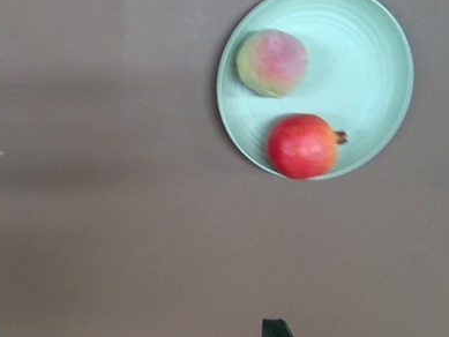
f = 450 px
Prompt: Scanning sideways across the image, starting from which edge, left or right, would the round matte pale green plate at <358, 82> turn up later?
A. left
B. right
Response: A. left

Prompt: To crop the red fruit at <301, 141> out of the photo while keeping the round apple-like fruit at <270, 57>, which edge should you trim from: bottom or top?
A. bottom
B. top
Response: A. bottom

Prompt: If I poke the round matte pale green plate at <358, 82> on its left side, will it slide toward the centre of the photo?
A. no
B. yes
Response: A. no

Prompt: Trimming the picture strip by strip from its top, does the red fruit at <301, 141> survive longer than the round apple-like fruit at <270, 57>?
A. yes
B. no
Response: A. yes

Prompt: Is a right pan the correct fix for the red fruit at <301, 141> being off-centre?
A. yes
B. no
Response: A. yes

